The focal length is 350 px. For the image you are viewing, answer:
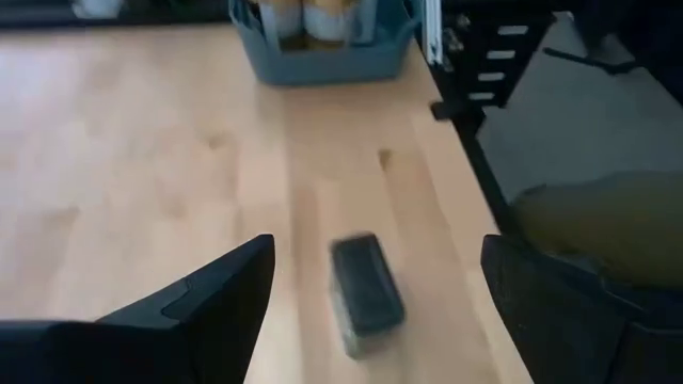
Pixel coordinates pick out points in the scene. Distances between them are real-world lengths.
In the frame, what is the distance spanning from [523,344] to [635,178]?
0.763m

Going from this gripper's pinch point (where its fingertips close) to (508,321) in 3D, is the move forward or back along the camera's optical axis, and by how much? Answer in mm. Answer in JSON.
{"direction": "back", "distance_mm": 19}

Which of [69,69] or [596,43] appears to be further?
[596,43]

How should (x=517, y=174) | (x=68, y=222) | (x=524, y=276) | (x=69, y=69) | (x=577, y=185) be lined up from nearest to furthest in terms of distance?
1. (x=524, y=276)
2. (x=68, y=222)
3. (x=69, y=69)
4. (x=577, y=185)
5. (x=517, y=174)

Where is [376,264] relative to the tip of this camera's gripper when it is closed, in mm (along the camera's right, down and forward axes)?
(8, 21, 92)

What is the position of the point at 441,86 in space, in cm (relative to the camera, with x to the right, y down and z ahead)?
(11.8, -13.2, 41.9)

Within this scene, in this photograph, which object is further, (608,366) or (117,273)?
(117,273)

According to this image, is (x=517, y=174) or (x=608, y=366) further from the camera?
(x=517, y=174)

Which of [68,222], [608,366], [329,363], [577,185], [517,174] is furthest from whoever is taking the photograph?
[517,174]

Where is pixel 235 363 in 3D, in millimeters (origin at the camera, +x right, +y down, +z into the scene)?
(-25, 39, 80)

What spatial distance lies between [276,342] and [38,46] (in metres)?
0.489

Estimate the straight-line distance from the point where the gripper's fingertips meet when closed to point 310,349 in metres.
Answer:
0.174

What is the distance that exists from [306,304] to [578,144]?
172.6 cm

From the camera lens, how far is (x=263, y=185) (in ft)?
1.087

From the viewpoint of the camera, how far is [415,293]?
0.278m

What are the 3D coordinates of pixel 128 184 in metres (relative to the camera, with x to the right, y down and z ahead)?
(-0.205, -0.011, 0.326)

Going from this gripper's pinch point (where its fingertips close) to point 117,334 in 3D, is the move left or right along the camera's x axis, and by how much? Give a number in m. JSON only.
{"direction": "left", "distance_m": 0.040}

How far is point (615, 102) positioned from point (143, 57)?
6.898 feet

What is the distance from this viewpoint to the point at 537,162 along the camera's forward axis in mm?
1490

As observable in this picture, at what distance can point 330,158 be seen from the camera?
353 millimetres

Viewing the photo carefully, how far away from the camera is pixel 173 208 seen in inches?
12.32

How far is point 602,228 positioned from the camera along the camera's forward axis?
2.017 feet

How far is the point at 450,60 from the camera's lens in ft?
1.885

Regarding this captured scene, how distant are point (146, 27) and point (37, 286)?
364mm

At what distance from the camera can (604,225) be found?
0.615 metres

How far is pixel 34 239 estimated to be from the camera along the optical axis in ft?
0.952

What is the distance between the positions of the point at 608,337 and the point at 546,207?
0.690 m
